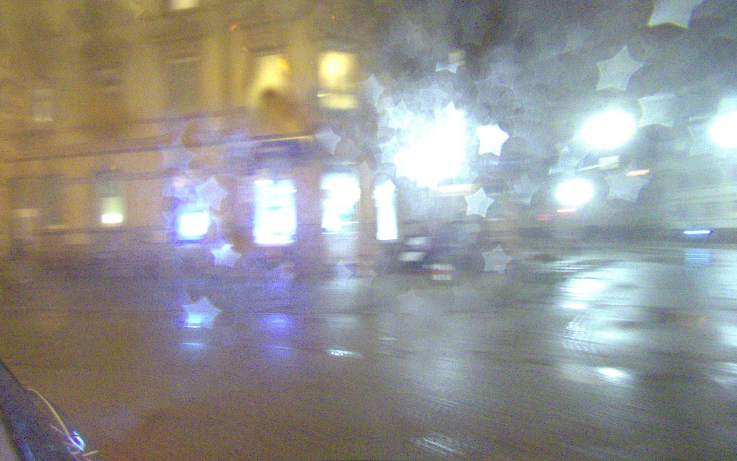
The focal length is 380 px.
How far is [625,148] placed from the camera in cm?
5613

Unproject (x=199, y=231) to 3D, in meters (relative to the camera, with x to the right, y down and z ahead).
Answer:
(-5.67, 0.08, 13.31)

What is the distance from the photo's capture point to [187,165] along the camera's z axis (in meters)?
13.5

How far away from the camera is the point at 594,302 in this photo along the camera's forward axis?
7512 mm

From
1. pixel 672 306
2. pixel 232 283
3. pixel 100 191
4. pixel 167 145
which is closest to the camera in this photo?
pixel 672 306

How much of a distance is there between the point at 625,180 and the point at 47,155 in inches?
2465

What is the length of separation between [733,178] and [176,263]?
4589cm

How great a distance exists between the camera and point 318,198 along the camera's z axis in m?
12.3

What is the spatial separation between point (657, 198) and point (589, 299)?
5293cm

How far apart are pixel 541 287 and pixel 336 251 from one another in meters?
6.34

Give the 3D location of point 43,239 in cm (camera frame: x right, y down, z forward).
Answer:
(-1250, 40, 1500)

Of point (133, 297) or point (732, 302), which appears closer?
point (732, 302)

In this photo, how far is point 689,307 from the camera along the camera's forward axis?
272 inches

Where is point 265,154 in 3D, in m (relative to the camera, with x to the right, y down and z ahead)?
(-3.08, -2.30, 12.12)

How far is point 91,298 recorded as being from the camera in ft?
32.4

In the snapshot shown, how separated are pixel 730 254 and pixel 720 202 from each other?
4.73 m

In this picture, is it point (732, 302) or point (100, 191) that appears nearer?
point (732, 302)

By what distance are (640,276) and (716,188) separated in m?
35.9

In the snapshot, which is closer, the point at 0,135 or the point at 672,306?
the point at 672,306

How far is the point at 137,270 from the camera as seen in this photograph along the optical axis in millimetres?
13645

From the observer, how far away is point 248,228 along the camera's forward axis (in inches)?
502

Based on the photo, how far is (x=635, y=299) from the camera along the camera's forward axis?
308 inches

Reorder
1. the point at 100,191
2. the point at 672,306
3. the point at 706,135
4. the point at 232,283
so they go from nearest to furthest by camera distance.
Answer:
the point at 672,306
the point at 232,283
the point at 100,191
the point at 706,135
